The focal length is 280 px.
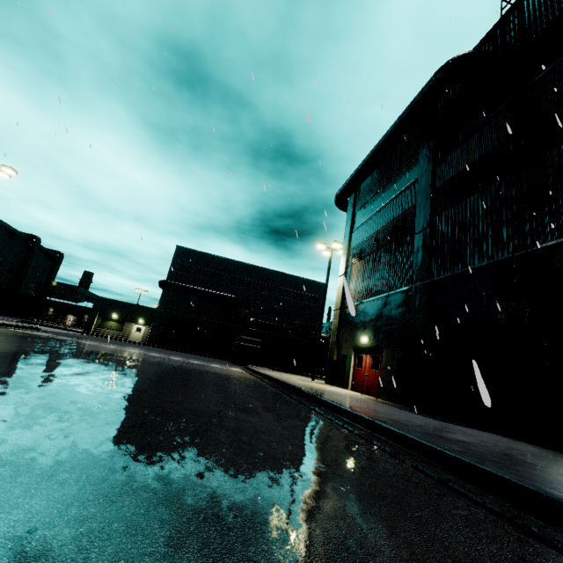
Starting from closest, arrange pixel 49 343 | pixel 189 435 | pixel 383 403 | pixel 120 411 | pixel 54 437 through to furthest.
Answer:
pixel 54 437, pixel 189 435, pixel 120 411, pixel 383 403, pixel 49 343

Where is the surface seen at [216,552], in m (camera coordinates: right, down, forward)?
(-0.33, 1.40, 1.45)

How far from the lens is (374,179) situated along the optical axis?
1909 centimetres

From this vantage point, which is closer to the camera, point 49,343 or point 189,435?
point 189,435

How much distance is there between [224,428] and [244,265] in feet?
137

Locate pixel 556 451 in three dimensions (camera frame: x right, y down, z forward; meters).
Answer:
(5.92, 3.67, 6.06)

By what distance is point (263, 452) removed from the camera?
125 inches

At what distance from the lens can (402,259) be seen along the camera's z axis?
1377 cm

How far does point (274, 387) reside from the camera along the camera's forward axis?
448 inches

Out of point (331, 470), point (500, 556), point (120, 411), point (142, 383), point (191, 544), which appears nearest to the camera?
point (191, 544)

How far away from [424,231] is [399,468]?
10.9 m

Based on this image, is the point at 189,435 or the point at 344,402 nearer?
the point at 189,435

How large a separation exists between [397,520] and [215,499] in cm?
141

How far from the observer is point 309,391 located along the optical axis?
9.05m

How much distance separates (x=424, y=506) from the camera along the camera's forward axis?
2545mm

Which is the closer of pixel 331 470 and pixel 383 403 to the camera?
pixel 331 470

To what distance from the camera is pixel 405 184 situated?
15344 mm

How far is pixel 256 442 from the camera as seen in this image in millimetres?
3490

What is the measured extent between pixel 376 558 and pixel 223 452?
173 cm

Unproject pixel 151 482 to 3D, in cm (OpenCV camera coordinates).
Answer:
(-94, 146, 204)

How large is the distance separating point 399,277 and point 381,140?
8190 mm

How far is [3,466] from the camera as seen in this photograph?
6.15ft

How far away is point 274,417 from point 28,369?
4.78 meters
